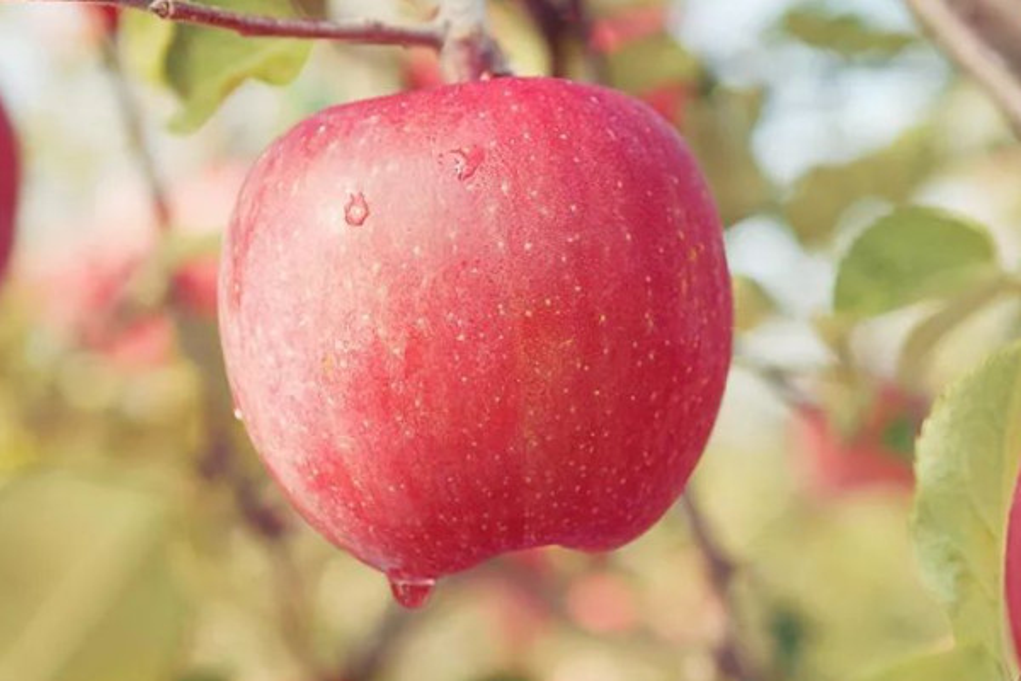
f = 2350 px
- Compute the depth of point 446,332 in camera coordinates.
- 42.3 centimeters
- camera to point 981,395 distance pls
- 43.5 centimeters
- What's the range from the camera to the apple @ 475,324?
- 42.3 centimeters
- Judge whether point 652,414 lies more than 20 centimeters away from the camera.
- yes
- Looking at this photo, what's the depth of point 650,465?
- 43.9 centimeters
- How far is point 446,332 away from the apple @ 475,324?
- 0.5 centimeters
